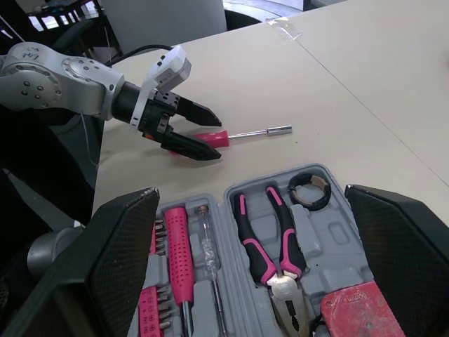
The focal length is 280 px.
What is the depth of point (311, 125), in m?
0.391
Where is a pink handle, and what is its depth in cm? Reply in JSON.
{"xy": [179, 254], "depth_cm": 26.4}
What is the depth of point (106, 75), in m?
0.321
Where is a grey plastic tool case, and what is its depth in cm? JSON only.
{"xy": [326, 231], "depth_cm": 26.7}
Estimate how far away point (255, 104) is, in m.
0.443
